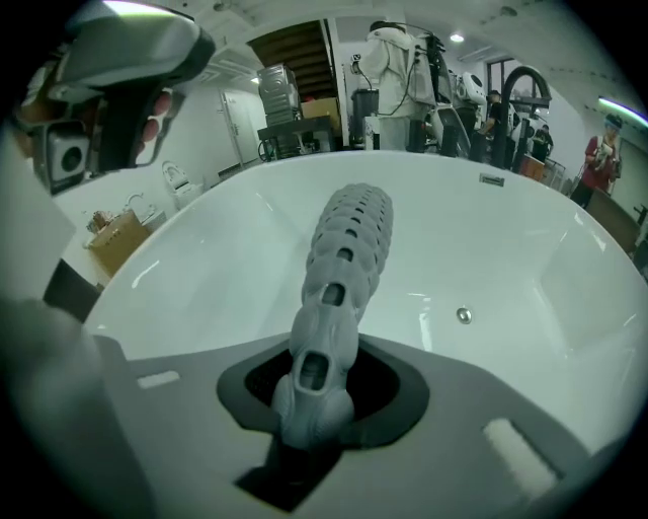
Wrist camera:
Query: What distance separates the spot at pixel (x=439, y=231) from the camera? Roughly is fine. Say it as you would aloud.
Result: forty-one centimetres
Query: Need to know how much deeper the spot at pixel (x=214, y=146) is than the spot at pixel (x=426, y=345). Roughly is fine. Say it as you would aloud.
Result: one hundred ninety-seven centimetres
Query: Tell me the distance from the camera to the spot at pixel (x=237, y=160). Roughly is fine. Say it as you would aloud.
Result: three hundred thirteen centimetres
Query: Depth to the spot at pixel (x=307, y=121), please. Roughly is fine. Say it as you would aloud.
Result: one hundred fifty-one centimetres
